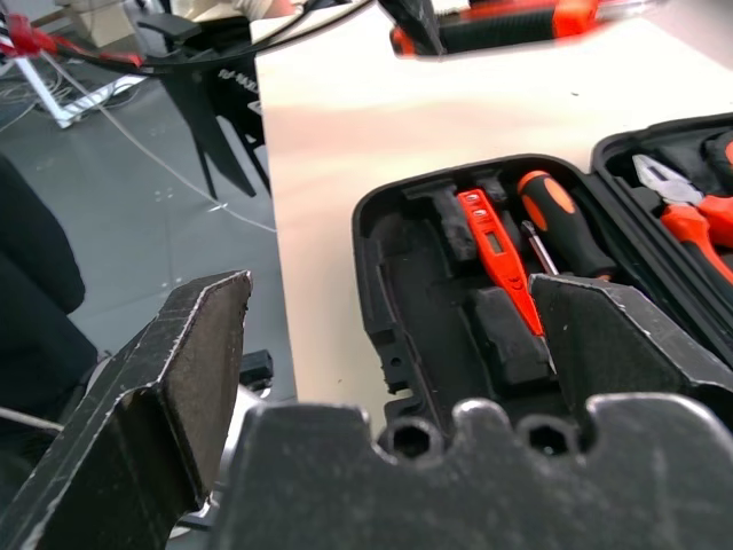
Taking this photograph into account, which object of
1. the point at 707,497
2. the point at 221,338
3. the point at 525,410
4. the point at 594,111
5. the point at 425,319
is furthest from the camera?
the point at 594,111

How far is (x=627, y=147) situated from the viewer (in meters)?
0.28

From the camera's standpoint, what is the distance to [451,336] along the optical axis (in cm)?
23.1

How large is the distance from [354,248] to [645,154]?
0.19 m

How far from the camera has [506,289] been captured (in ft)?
0.74

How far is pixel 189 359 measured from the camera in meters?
0.07

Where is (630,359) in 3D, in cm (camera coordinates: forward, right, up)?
(6.7, 4.0, -1.4)

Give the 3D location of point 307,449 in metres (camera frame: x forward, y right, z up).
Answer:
(0.046, -0.006, -0.019)

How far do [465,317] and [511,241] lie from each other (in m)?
0.05

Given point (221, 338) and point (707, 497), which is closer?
point (707, 497)

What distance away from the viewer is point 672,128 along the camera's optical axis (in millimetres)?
283

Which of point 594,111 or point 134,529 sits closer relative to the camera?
point 134,529

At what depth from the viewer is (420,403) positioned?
0.19m

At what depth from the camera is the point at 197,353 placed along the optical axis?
6.9 centimetres

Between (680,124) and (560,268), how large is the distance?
13.6 cm

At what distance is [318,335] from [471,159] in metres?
0.17

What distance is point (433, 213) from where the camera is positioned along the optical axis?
27.5 cm

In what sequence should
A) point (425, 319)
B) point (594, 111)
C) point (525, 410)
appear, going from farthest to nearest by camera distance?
point (594, 111), point (425, 319), point (525, 410)

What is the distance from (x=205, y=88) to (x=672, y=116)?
3.026ft

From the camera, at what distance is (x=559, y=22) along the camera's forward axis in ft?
0.74

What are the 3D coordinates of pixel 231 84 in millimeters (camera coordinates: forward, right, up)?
(989, -285, 398)

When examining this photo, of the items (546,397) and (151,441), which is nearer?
(151,441)

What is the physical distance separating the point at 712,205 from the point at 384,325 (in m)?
0.18
